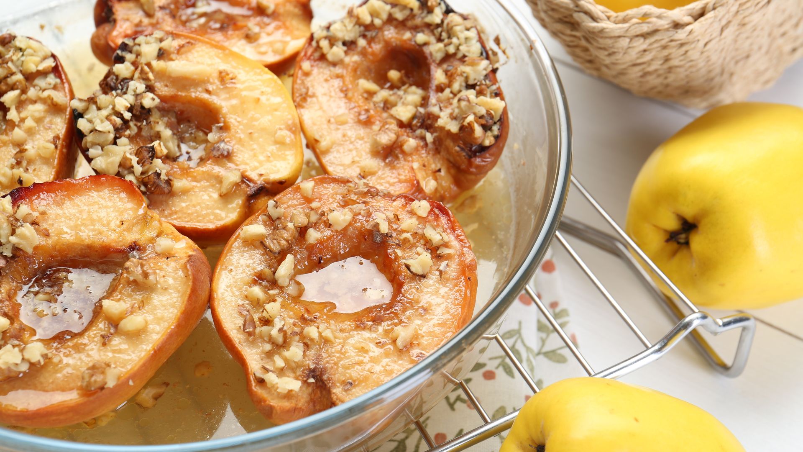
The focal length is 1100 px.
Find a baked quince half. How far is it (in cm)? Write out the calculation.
Position in the image: (338, 291)
Edges: (227, 347), (461, 233)
Apparent size = √((461 - 227)² + (347 - 233)²) = 260 px
Real size ≈ 7.6 cm
Distance = focal length × real size / apparent size = 1100 × 7.6 / 260 = 32.2 cm
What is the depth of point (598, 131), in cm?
45.6
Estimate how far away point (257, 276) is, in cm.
32.2
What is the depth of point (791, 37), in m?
0.412
